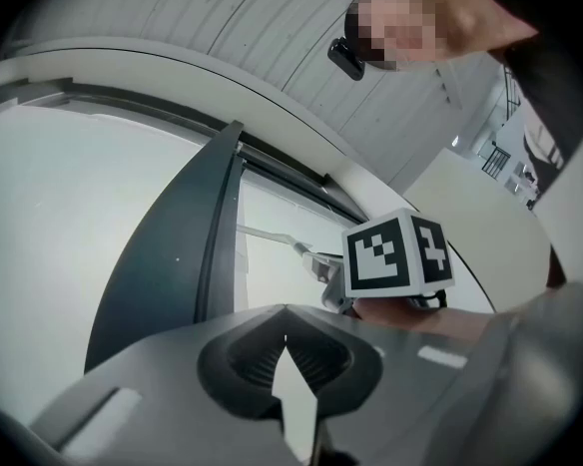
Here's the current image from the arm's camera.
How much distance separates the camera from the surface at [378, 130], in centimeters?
I'd say 141.3 centimeters.
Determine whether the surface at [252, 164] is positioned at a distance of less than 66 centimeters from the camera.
yes
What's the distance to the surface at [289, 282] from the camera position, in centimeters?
Depth: 32.6 centimeters.
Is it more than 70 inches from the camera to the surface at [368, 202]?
no
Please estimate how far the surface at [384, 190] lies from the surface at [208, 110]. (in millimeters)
About 1314 millimeters, straight-line.
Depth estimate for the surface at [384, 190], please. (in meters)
It's roughly 0.881 meters from the lens.
